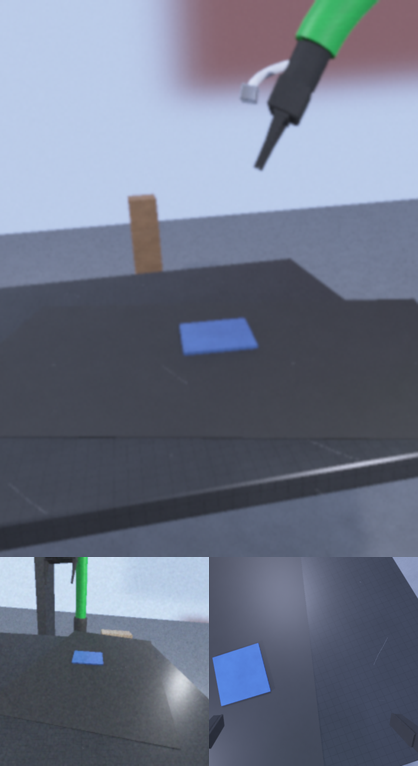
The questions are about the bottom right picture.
To be in line with the tile @ (241, 674), the fingertips should slide 4.4 in to the left.
The gripper's remaining advance to be level with the tile @ (241, 674) is 9.7 in.
